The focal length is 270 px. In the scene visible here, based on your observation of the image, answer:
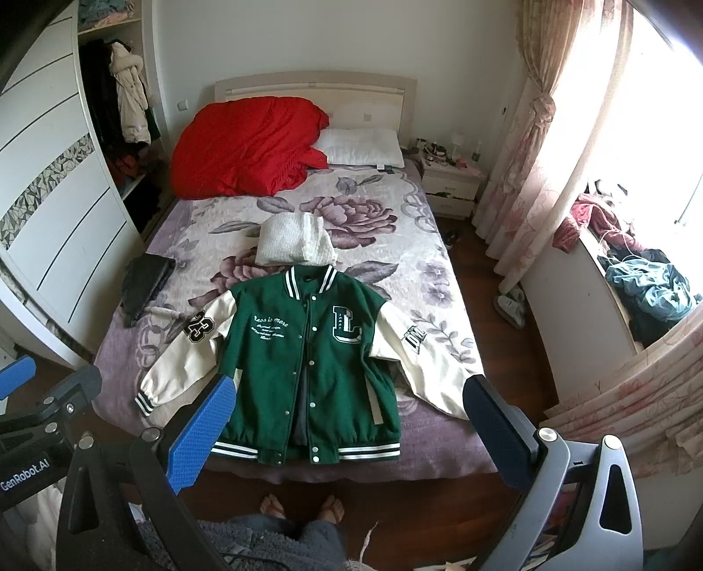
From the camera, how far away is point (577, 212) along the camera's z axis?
1.113 meters

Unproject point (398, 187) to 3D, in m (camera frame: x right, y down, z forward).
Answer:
(0.224, -0.610, 1.452)

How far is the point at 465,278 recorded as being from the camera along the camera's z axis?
5.540 feet

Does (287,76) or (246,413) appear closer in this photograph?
(246,413)

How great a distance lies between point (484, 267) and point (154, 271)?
6.317ft

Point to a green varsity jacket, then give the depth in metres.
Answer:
[307, 364], 0.771 metres

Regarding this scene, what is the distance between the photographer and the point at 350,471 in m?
0.670

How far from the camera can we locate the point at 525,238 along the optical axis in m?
1.439

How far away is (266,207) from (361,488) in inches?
52.38

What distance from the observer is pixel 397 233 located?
1216mm

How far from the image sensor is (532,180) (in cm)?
127.1

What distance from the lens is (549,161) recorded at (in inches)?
45.41

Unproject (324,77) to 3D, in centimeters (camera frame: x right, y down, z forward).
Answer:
(-22.4, -144.0, 137.3)

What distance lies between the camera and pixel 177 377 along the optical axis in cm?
68.6

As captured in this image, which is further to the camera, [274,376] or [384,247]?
[384,247]

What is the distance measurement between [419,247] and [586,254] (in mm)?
914

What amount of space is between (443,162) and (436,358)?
1.514m
